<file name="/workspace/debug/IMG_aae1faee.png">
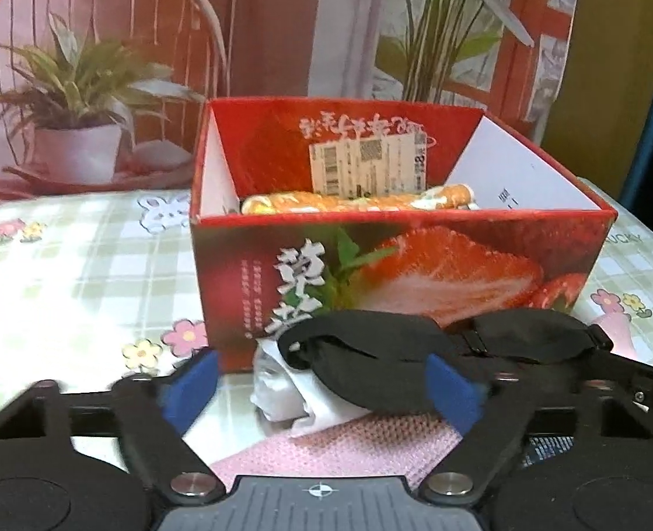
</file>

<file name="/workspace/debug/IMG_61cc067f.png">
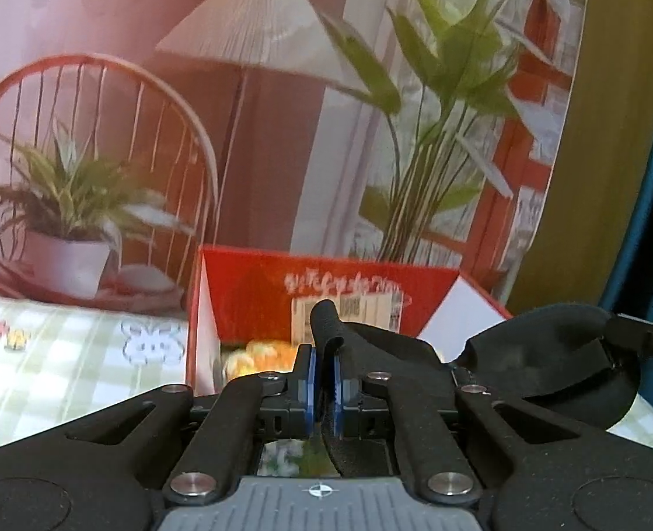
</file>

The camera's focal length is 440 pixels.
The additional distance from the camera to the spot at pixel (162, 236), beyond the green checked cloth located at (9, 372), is 225 millimeters.
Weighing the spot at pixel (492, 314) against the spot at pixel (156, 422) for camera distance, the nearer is the spot at pixel (156, 422).
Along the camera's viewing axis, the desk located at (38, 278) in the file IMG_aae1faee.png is 347 millimeters out.
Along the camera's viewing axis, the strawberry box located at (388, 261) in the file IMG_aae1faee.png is 254 millimeters out.
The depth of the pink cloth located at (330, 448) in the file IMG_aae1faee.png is 214 millimeters.
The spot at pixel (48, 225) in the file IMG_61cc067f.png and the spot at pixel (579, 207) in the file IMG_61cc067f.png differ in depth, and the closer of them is the spot at pixel (48, 225) in the file IMG_61cc067f.png.
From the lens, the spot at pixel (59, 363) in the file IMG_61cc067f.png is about 390 millimeters away.
